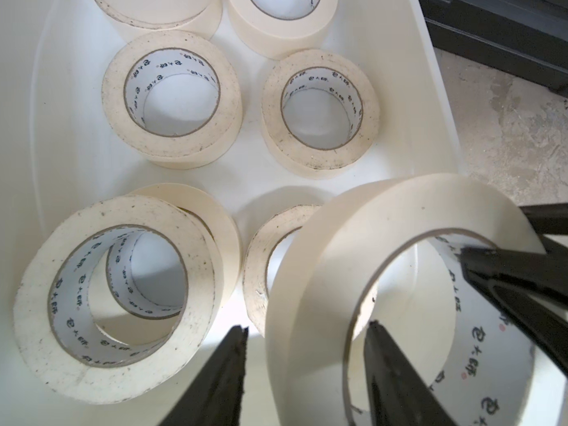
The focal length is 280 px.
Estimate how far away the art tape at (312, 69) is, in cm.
26.8
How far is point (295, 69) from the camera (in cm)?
26.6
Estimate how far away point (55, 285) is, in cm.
17.0
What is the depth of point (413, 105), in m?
0.254
